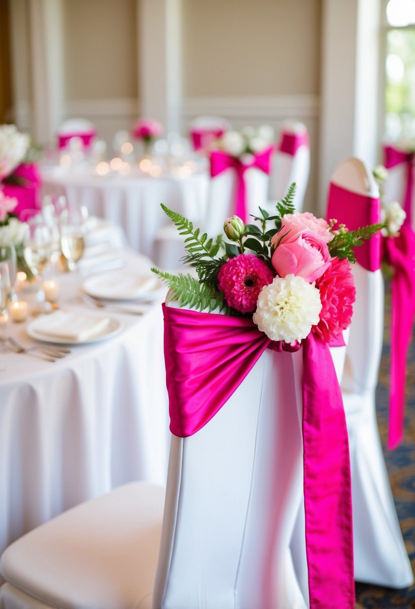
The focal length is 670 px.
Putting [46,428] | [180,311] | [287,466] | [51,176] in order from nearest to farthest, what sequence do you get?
[180,311], [287,466], [46,428], [51,176]

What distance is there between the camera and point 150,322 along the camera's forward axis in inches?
72.4

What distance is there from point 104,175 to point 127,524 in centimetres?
349

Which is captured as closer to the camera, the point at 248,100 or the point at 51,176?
the point at 51,176

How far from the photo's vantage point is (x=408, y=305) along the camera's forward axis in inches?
85.1

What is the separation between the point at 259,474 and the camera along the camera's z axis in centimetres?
110

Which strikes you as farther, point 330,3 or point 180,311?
point 330,3

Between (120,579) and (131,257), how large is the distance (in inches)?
55.8

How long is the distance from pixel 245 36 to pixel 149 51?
977mm

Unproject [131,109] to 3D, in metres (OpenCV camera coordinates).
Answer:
(-0.83, -2.14, 7.36)

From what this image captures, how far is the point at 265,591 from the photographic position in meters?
1.18

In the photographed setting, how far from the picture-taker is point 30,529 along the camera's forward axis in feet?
5.29

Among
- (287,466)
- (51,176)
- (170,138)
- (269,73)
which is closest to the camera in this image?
(287,466)

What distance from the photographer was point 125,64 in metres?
7.32

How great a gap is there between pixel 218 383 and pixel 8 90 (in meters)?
8.05

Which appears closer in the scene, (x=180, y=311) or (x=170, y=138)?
(x=180, y=311)

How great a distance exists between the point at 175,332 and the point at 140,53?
6589 mm

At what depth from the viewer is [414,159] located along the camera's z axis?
5.18 meters

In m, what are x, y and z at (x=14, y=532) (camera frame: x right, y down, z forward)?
(-0.46, 0.54, 1.59)

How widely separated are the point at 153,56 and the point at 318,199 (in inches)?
87.6

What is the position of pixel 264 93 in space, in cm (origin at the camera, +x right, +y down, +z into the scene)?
(58, -214, 681)

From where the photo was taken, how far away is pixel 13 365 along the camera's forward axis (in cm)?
152

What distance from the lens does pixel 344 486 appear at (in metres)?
1.17
